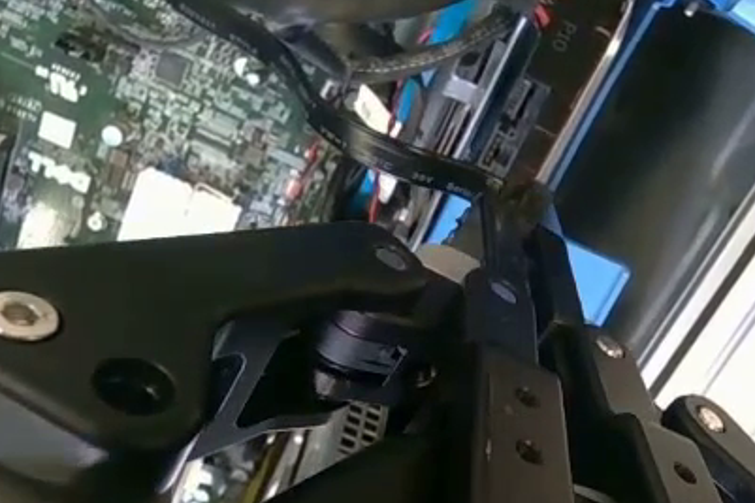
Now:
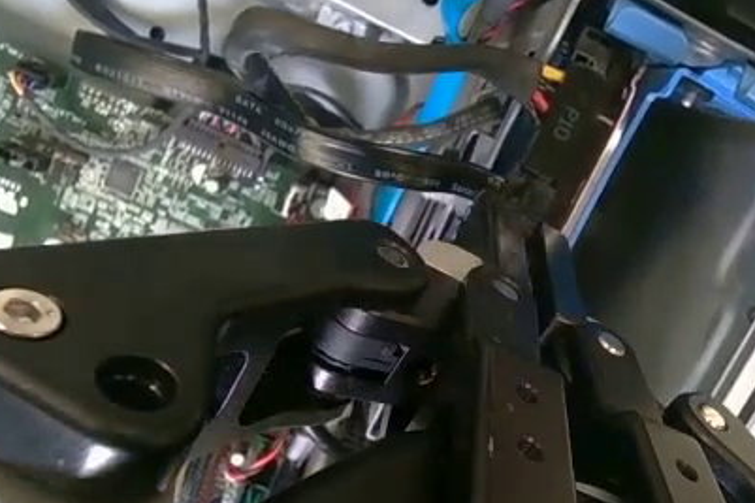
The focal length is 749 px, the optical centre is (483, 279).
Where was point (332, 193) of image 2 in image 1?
[363, 88]
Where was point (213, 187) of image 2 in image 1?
[254, 80]
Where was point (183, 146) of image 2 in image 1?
[225, 40]
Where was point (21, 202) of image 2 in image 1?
[81, 90]
